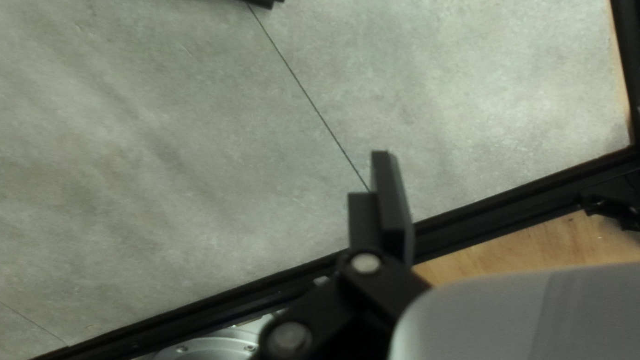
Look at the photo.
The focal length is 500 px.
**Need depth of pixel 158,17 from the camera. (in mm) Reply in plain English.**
Measured from the camera, pixel 158,17 is 252 millimetres away.

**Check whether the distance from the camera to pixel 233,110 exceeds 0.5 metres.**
No

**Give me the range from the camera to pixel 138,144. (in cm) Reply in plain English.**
The range from the camera to pixel 138,144 is 30.4 centimetres.

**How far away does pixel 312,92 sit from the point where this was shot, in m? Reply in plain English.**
Seen from the camera, pixel 312,92 lies at a depth of 0.275 metres.

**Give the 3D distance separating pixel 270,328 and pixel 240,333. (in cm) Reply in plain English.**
Measured point to point, pixel 270,328 and pixel 240,333 are 35.4 centimetres apart.

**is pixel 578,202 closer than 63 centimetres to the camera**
Yes

